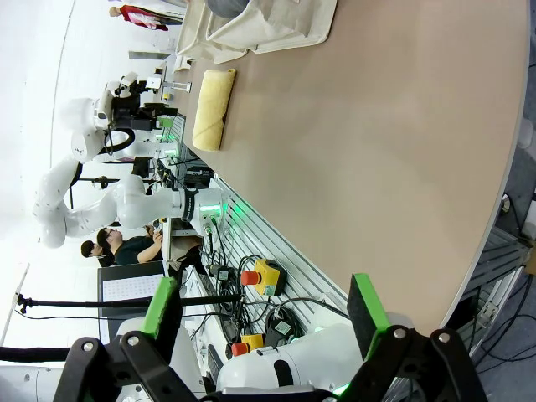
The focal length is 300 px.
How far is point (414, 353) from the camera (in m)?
0.088
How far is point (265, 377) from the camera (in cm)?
42.5
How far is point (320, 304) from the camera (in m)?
0.610
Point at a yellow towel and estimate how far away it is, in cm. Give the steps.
Position in the image: (215, 110)
Endpoints: (197, 105), (226, 111)
Size in the image = sqrt((226 - 197)^2 + (111 - 105)^2) = 30 px
Real size: about 7.7 cm
Distance from the camera = focal length * real size / size in the image = 300 * 7.7 / 30 = 77.0 cm
